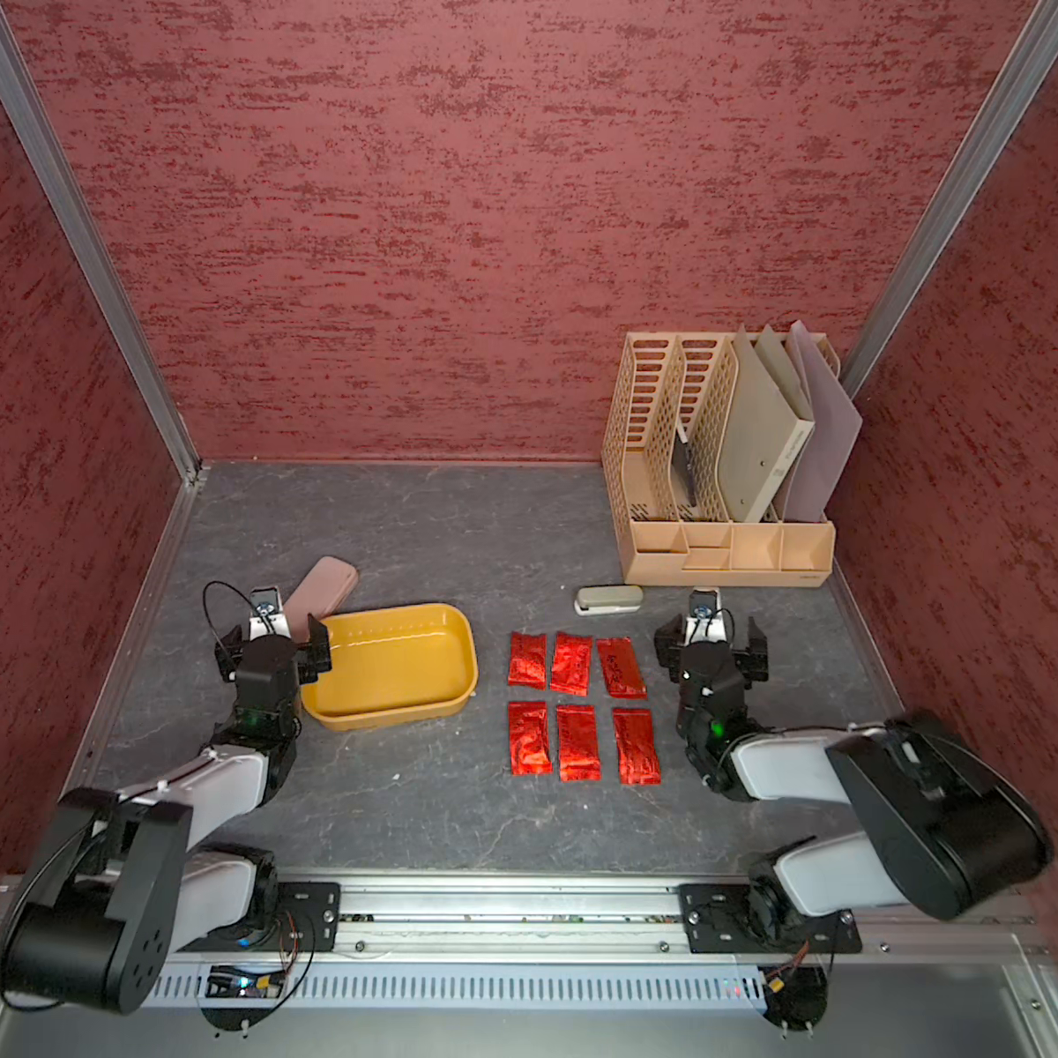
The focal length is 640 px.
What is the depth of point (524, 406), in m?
1.172
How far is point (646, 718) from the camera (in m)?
0.917
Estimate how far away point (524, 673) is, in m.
0.943
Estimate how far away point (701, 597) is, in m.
0.784
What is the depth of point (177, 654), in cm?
97.3
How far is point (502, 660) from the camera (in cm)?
97.7
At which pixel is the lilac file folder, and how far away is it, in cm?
(815, 486), 102.8 cm
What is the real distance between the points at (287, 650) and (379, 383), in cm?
57.9
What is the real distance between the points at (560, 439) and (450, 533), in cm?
29.7
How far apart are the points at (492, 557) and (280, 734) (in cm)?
50.4
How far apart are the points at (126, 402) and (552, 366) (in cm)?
71.5
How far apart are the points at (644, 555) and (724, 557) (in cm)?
15.0
